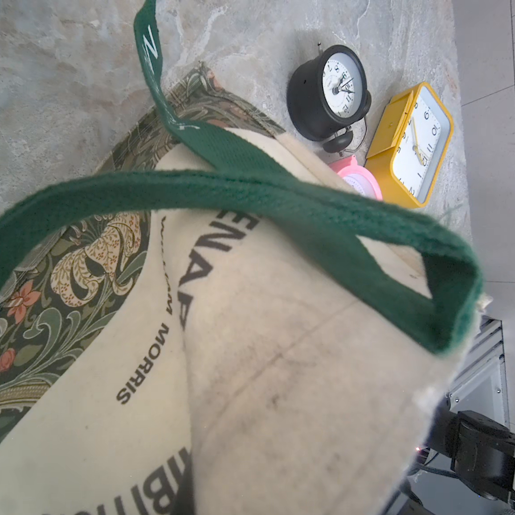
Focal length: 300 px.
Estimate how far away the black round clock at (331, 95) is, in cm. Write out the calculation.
Actual size ≈ 10.0 cm
Edge pixels: (294, 72), (364, 116)
Apparent size = √((364 - 294)² + (116 - 72)²) = 83 px
Distance = focal length · actual size / apparent size = 300 · 10.0 / 83 = 36.1 cm
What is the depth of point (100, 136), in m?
0.282
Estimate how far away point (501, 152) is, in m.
0.581
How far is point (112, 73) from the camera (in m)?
0.283
